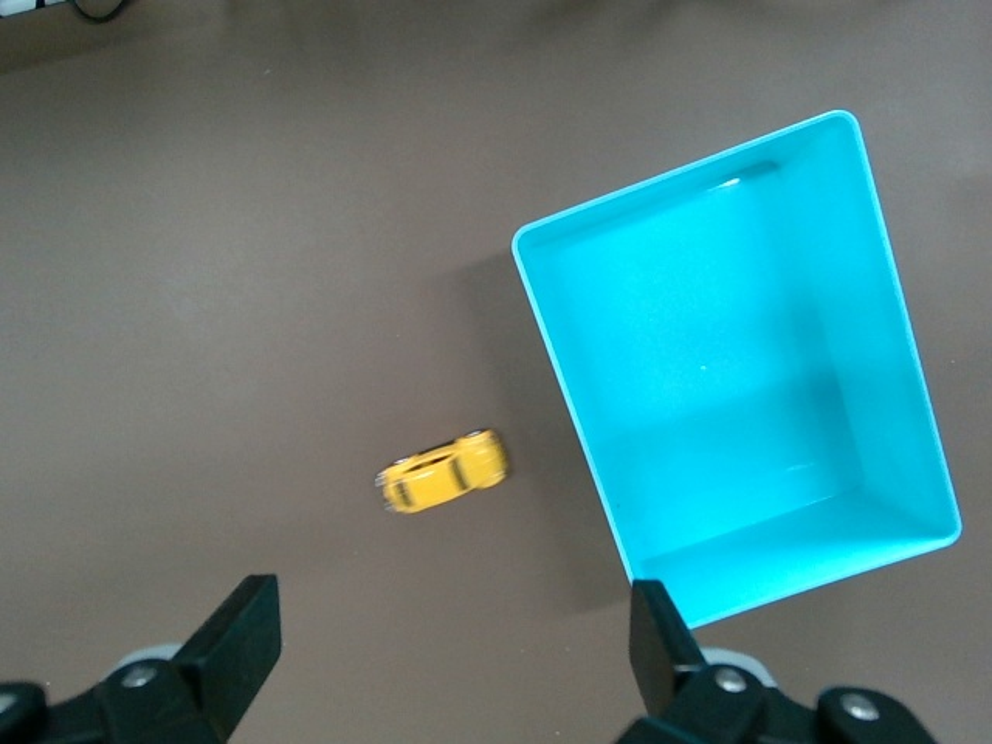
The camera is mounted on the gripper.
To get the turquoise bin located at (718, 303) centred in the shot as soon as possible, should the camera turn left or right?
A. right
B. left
A
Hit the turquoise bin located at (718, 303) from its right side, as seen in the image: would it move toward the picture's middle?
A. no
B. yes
B
